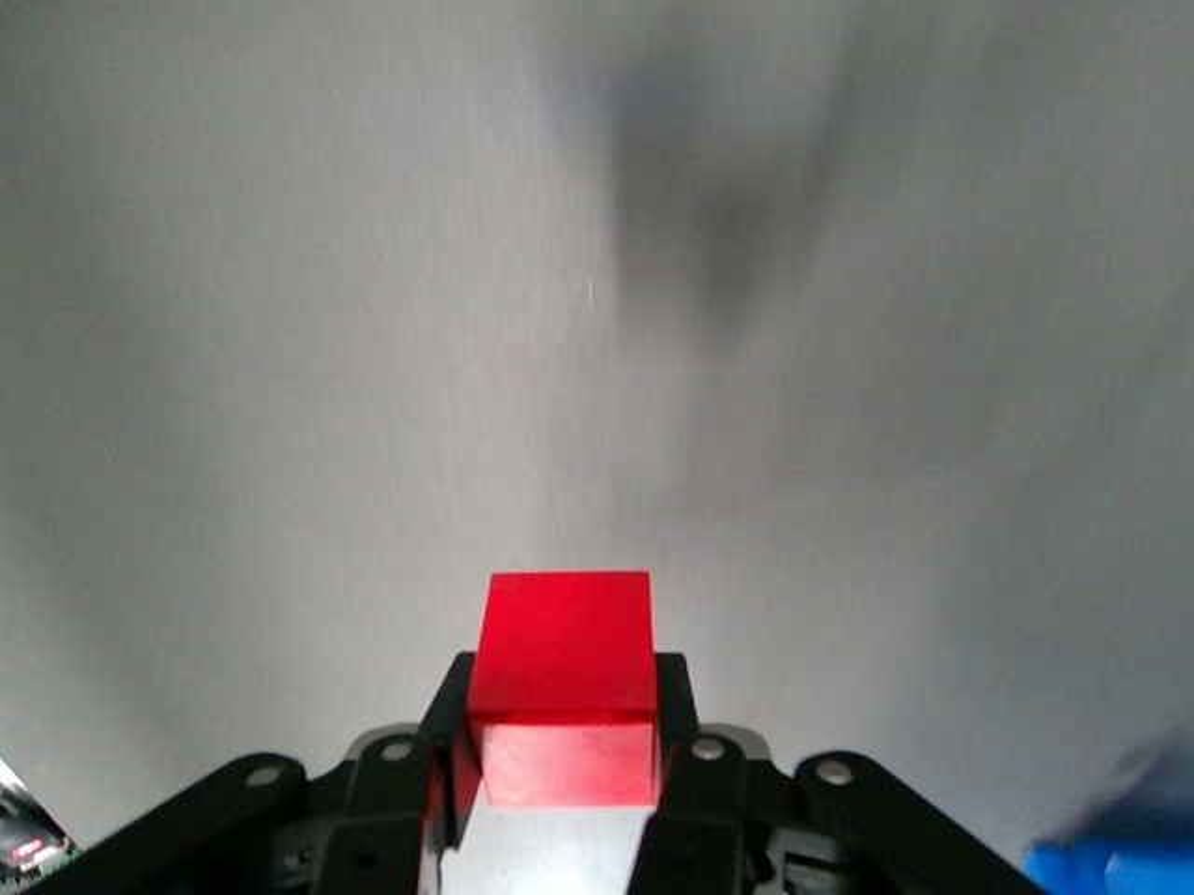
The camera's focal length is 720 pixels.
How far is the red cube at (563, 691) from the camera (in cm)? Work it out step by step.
True size ~ 4.5 cm
Edges: (563, 573), (563, 804)
Size in pixels = 804 - 573 = 231 px
Depth = focal length * true size / size in pixels = 720 * 4.5 / 231 = 14.0 cm
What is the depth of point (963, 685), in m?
0.303
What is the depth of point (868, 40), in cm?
16.4
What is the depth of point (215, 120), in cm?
18.7
